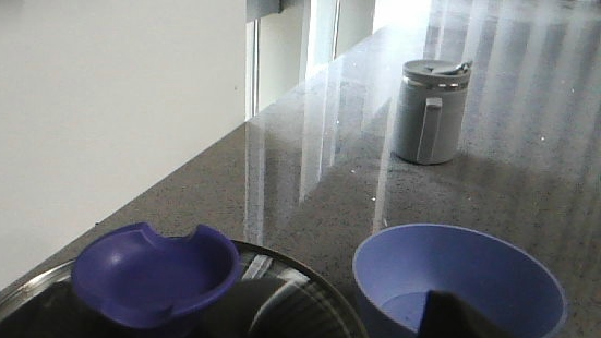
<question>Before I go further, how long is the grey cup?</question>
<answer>It comes to about 0.139 m.</answer>
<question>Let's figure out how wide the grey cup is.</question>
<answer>It measures about 0.081 m.</answer>
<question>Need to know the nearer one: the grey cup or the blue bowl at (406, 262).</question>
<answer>The blue bowl, I think.</answer>
